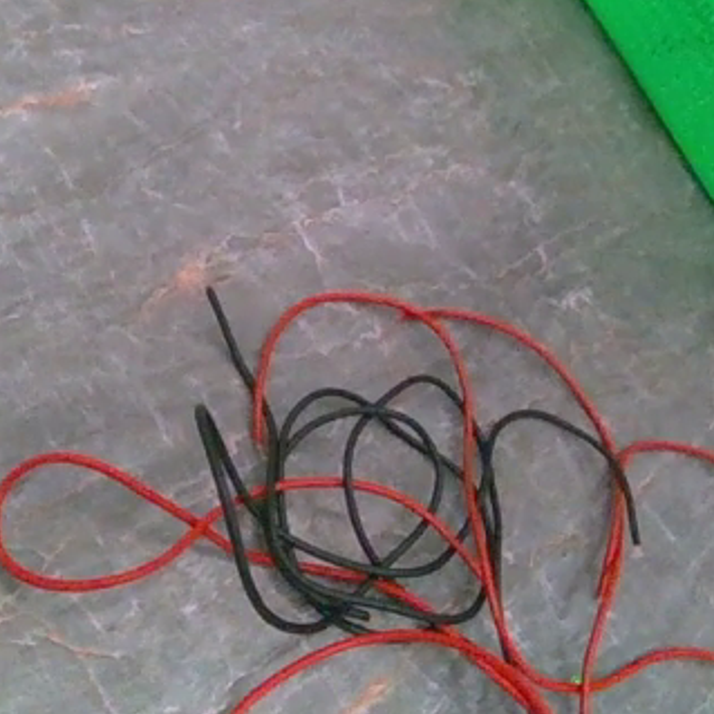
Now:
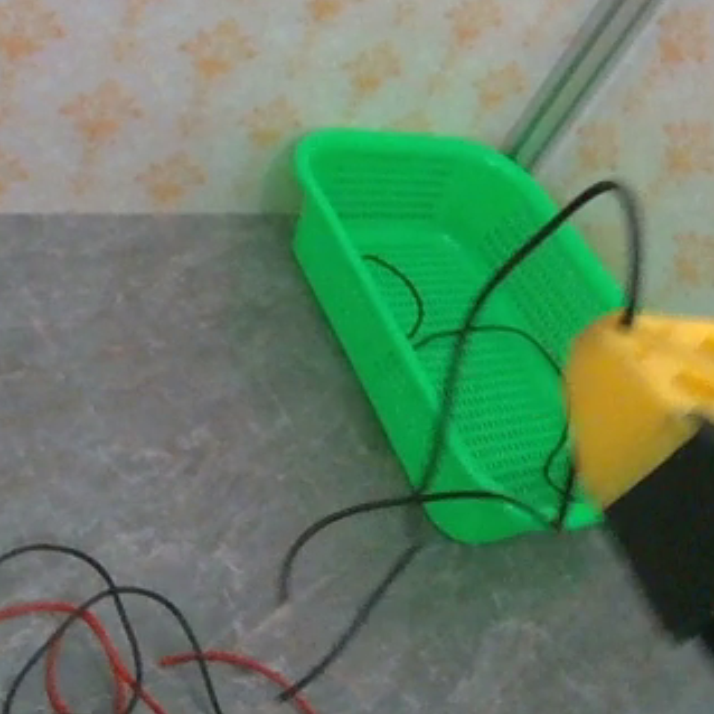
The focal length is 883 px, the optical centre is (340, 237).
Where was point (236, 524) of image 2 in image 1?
[524, 162]
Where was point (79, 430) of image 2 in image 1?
[359, 45]
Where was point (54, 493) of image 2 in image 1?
[344, 95]
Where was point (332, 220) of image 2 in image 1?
out of view
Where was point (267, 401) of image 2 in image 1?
[536, 62]
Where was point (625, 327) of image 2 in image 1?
moved
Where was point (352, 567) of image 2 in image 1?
[642, 225]
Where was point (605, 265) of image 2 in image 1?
out of view
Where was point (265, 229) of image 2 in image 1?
out of view
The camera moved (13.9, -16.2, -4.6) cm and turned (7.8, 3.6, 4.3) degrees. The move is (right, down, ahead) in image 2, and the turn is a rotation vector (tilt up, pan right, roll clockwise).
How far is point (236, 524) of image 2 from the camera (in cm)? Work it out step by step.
Match in image 1: (524, 162)
Lens distortion: small
Corrected for the turn = (524, 162) rotated by (-7.8, -3.6, -4.3) degrees = (465, 271)
Shift in y = 271 - 524 = -253 px
Pixels from centre = 271 - 237 = 34 px
Depth = (focal length × move down - pixels from centre × move ahead) / shift = (883 × (-16.2) - 34 × (-4.6)) / (-253) = (-14304.6 - (-156.4)) / (-253) = -14148.2 / (-253) = 55.9 cm
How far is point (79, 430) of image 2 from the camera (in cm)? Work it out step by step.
Match in image 1: (359, 45)
Lens distortion: small
Corrected for the turn = (359, 45) rotated by (-7.8, -3.6, -4.3) degrees = (294, 169)
Shift in y = 169 - 430 = -261 px
Pixels from centre = 169 - 237 = -68 px
Depth = (focal length × move down - pixels from centre × move ahead) / shift = (883 × (-16.2) - (-68) × (-4.6)) / (-261) = (-14304.6 - 312.8) / (-261) = -14617.4 / (-261) = 56.0 cm
